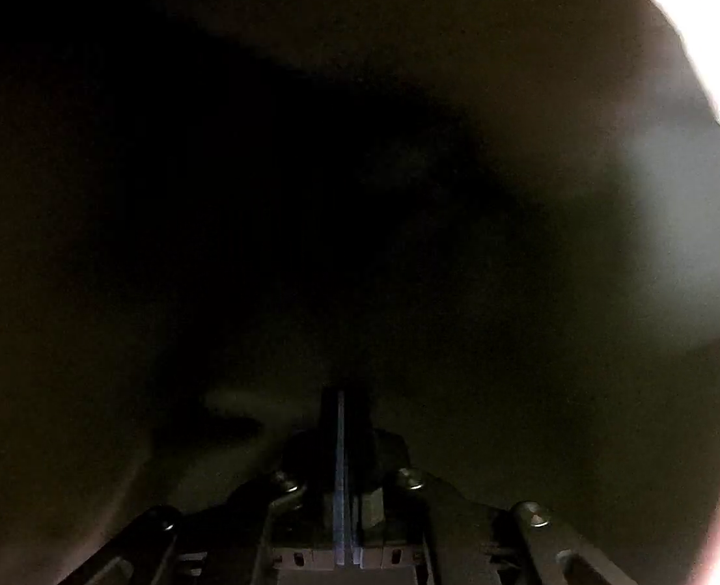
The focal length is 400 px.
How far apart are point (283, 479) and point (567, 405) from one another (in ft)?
0.291

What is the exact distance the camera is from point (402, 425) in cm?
11.7

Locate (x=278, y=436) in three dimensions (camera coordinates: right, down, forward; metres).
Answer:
(-0.024, 0.045, 0.116)

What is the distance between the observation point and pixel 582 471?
0.107m

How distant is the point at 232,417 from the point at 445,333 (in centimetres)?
7.1

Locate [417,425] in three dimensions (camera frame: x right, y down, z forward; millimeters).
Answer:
(18, 40, 117)

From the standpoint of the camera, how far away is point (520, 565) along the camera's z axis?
6.0 centimetres

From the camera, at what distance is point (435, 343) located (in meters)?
0.118

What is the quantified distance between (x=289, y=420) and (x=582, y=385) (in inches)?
3.66

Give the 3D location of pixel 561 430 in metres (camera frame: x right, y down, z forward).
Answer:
(0.065, 0.043, 0.111)

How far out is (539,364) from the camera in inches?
4.51

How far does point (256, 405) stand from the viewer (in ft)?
0.384

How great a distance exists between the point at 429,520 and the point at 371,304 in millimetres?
65

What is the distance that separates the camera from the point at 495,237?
113mm

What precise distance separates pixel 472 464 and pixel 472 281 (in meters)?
0.056

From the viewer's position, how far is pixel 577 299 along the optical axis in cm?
11.1

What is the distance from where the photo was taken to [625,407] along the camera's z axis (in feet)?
0.348

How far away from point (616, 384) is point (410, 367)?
6.9 centimetres
